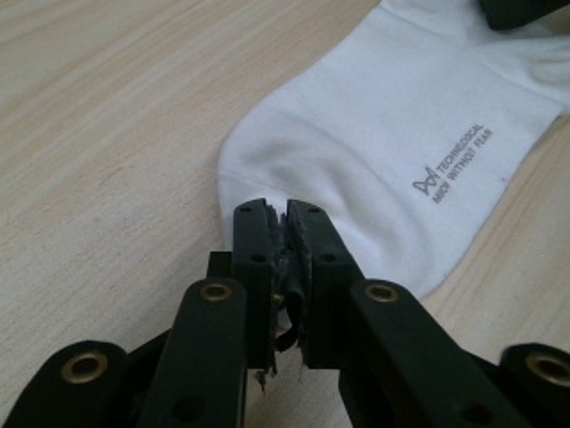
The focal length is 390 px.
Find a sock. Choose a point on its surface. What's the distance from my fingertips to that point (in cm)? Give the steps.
Where the fingertips would meet: at (277, 239), depth ≈ 11.4 cm
Sock: at (392, 138), depth ≈ 12.7 cm
Forward = object depth - fingertip depth = 12.7 - 11.4 = 1.3 cm
Right of the fingertips ≈ 3.9 cm
Down from the fingertips ≈ -3.2 cm
Total distance = √(forward² + right² + down²) = √(1.3² + 3.9² + (-3.2)²) = 5.2 cm
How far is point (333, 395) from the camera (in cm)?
10.1
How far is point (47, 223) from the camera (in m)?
0.114
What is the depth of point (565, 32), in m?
0.174
